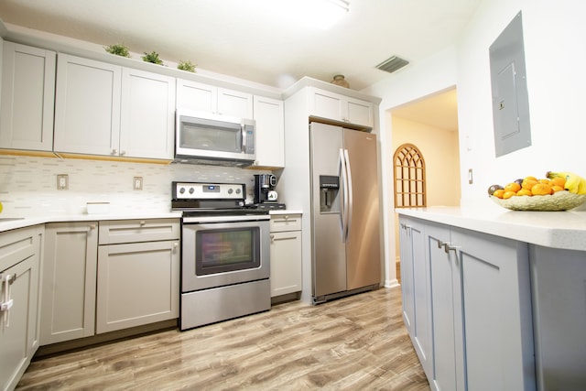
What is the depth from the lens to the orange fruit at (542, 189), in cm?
96.0
